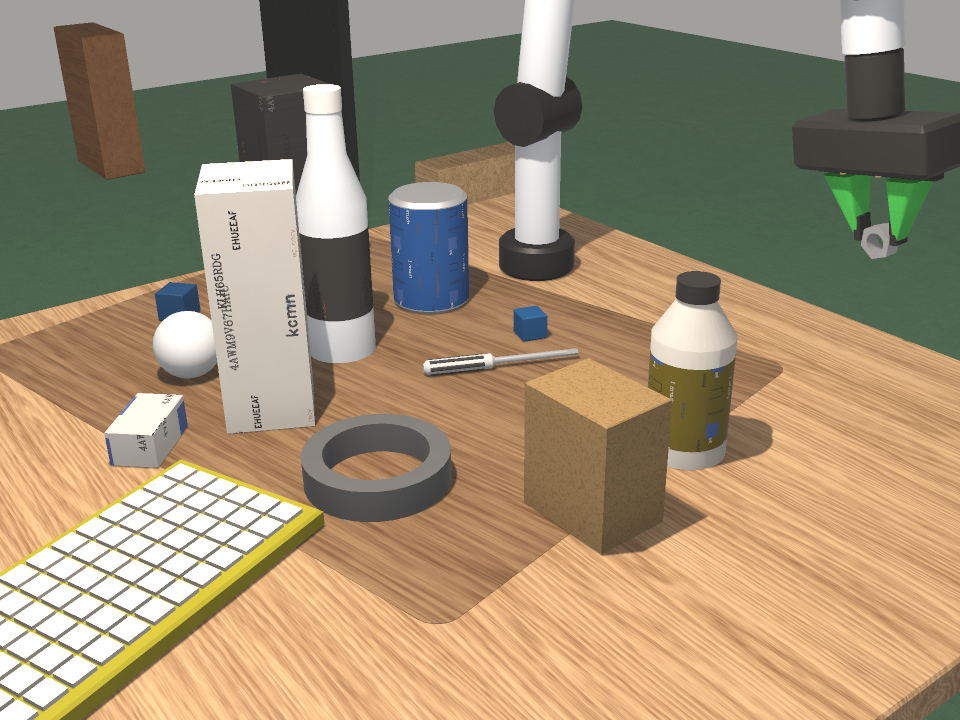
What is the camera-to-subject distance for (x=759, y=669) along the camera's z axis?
0.591m

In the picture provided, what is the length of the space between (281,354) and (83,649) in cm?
27.8

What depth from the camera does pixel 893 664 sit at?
1.945 ft

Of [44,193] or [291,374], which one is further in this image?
[44,193]

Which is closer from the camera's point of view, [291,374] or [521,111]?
[291,374]

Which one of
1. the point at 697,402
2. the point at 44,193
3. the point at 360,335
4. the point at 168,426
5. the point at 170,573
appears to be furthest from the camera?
the point at 44,193

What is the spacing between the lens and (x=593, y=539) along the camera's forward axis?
0.685m

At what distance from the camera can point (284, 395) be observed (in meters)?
0.819

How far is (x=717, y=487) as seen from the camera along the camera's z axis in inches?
29.62

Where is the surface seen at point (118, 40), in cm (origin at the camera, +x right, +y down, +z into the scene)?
(-125.1, -110.6, 371.0)

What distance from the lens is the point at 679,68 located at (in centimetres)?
546.9

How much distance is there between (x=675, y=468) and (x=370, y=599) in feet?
0.826

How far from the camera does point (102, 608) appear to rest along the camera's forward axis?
2.026 ft

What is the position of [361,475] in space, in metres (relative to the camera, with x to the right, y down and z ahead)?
(-0.085, 0.083, 0.772)

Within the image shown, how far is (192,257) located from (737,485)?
2637 mm

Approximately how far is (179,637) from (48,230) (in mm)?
3065

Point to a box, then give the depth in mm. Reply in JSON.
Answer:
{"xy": [146, 430], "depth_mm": 776}

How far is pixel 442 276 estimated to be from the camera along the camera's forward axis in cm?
100.6
